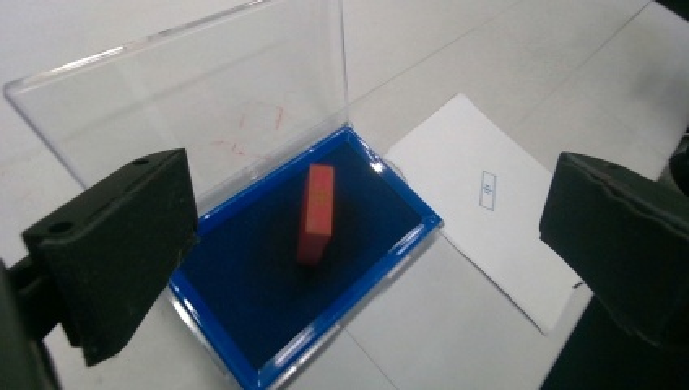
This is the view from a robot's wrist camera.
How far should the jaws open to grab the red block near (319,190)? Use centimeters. 1.2 cm
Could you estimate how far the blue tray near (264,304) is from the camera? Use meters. 0.163 m
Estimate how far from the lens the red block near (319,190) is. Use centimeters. 14.8 cm
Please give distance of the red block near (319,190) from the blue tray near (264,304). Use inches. 2.4 in
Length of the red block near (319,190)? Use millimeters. 47 mm
